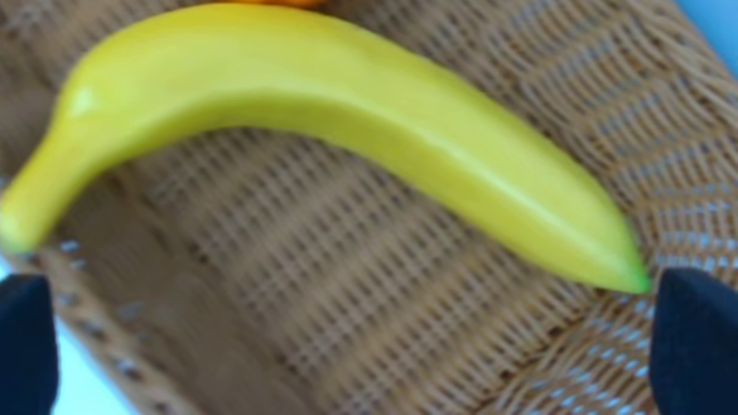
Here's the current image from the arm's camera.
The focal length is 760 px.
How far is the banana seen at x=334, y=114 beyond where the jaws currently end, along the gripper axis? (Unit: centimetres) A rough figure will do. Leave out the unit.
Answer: 12
